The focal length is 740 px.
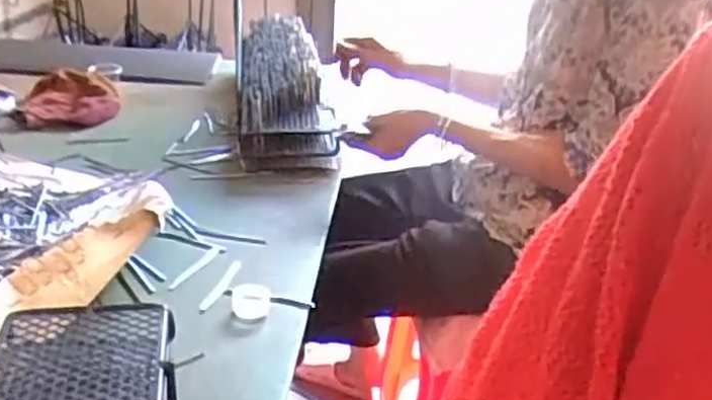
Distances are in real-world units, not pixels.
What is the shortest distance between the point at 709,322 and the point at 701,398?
0.079 ft

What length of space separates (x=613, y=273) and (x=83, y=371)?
50.3 cm

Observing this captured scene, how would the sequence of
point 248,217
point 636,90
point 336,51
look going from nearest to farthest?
point 636,90 < point 248,217 < point 336,51

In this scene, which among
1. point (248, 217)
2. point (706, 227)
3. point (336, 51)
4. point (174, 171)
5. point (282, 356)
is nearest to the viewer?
point (706, 227)

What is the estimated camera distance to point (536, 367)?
0.962 ft

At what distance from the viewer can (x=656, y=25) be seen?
0.89 metres

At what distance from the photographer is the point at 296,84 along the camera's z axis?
48.47 inches

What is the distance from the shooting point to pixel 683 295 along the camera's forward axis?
0.24 meters

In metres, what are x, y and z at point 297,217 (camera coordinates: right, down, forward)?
(-0.084, 0.025, 1.058)

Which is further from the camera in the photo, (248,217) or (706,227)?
(248,217)

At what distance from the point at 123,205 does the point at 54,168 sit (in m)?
0.18

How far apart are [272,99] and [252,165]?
107 millimetres

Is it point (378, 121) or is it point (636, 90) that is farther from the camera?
point (378, 121)

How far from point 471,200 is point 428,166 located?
24.7 centimetres

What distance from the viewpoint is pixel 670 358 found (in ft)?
0.81

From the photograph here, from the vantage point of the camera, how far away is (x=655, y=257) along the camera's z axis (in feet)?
0.82

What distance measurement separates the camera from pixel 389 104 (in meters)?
1.35

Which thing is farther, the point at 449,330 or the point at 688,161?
the point at 449,330

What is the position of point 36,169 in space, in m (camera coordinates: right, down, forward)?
(-0.491, -0.047, 1.102)

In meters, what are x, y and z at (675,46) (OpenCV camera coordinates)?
(0.357, -0.173, 0.885)

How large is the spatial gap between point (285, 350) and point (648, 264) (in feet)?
1.83

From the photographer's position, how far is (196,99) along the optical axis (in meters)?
1.50

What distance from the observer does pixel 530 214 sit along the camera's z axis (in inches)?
41.17
